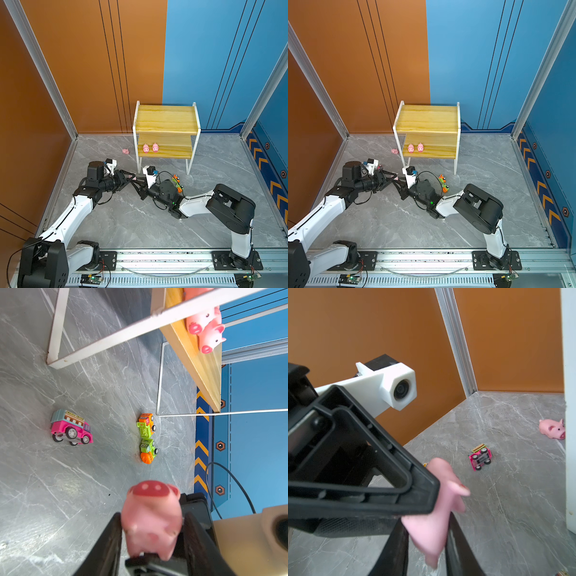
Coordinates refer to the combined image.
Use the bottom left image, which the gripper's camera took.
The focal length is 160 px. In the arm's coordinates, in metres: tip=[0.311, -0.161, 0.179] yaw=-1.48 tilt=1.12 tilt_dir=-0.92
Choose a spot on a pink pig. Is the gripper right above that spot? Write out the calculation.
Pink pig: at (152, 520)
Where the gripper would land: (18, 482)
Error right in the image ≈ -0.011 m, after correcting for the viewing angle (in raw pixels, the point is right of the landing spot)
Error up in the image ≈ 0.008 m, after correcting for the viewing angle (in raw pixels, the point is below the landing spot)
Image right, in the arm's axes = (cos(yaw), sin(yaw)) = (cos(-1.48), sin(-1.48)) = (0.091, -0.996)
Image up, in the arm's axes = (-sin(yaw), cos(yaw)) = (0.996, 0.091)
Move = error right · image right + error up · image up = -0.011 · (0.091, -0.996) + 0.008 · (0.996, 0.091) = (0.007, 0.012) m
Target = tip + move = (0.311, -0.161) + (0.007, 0.012) = (0.318, -0.149) m
Distance to move = √(0.007² + 0.012²) = 0.014 m
Lined up (within 0.02 m)? 0.014 < 0.02, so yes
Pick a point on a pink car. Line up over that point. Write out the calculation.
Pink car: at (72, 427)
Where the gripper would land: (18, 482)
Error right in the image ≈ 0.042 m
Error up in the image ≈ 0.056 m
Image right, in the arm's axes = (cos(yaw), sin(yaw)) = (cos(-1.48), sin(-1.48)) = (0.091, -0.996)
Image up, in the arm's axes = (-sin(yaw), cos(yaw)) = (0.996, 0.091)
Move = error right · image right + error up · image up = 0.042 · (0.091, -0.996) + 0.056 · (0.996, 0.091) = (0.060, -0.037) m
Target = tip + move = (0.311, -0.161) + (0.060, -0.037) = (0.371, -0.198) m
Distance to move = √(0.060² + (-0.037)²) = 0.070 m
Lined up before the move (within 0.02 m)? 0.070 ≥ 0.02, so no
